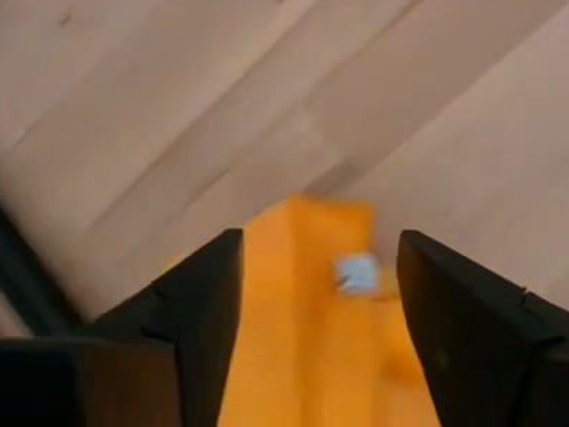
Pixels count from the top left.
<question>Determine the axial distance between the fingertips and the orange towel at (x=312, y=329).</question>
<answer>7.4 cm</answer>
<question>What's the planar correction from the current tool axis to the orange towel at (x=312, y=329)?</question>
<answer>0.4 cm right and 8.0 cm down</answer>
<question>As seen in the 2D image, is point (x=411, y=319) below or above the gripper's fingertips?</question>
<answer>below</answer>
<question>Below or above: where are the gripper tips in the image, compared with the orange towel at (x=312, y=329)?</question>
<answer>above</answer>
